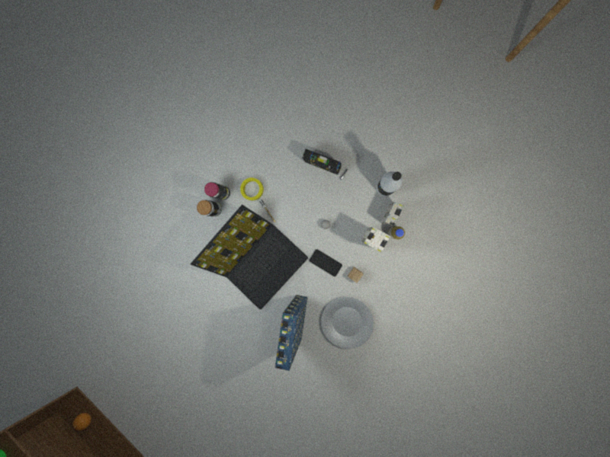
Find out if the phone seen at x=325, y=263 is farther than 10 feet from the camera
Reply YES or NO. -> NO.
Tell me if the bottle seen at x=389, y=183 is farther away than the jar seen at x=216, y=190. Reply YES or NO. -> NO.
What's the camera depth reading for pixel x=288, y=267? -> Roughly 4.4 feet.
